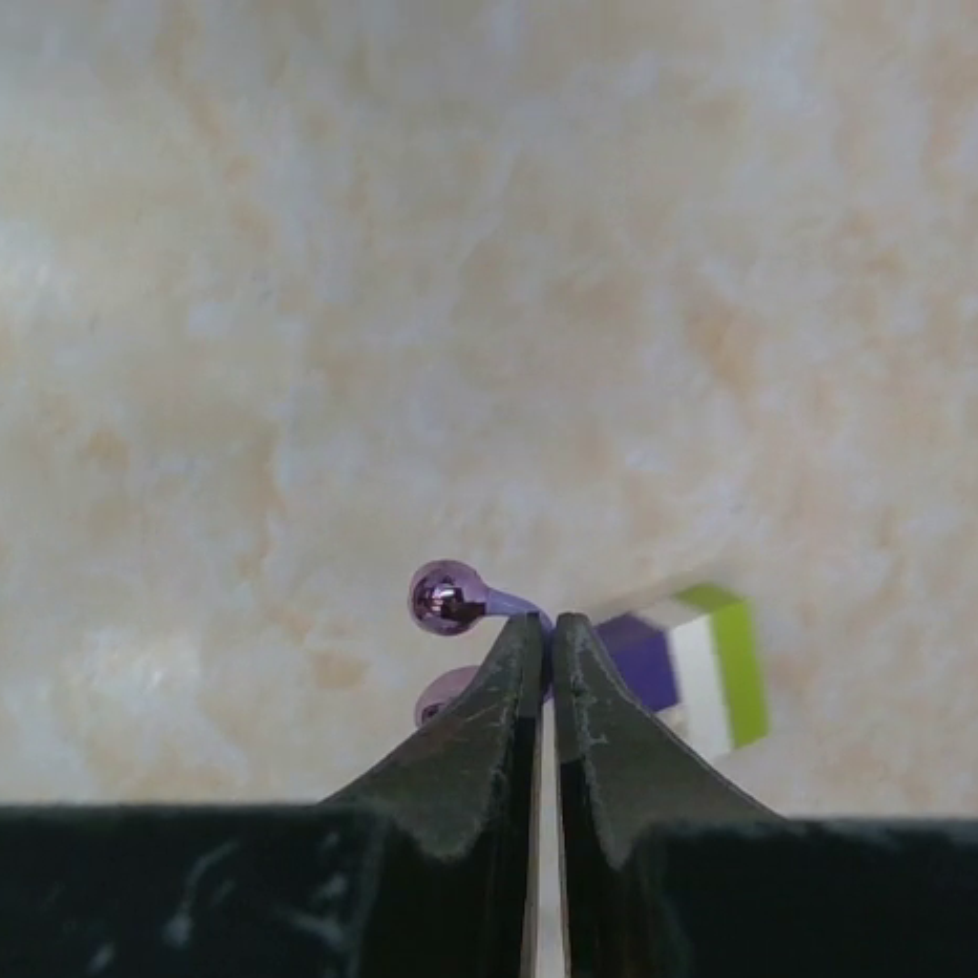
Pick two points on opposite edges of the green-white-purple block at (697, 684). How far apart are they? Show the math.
Real span ≈ 6.9 cm
Endpoints: (665, 599), (724, 752)
Span in pixels = √((724 - 665)² + (752 - 599)²) = 164 px
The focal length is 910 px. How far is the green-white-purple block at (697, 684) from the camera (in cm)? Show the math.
Distance from the camera = focal length × real span / span in pixels = 910 × 6.9 / 164 = 38.3 cm
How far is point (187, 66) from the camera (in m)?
0.291
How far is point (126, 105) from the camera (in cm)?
28.6
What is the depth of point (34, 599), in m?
0.295
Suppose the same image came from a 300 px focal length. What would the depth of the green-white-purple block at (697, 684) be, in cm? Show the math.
Distance from the camera = focal length × real span / span in pixels = 300 × 6.9 / 164 = 12.6 cm
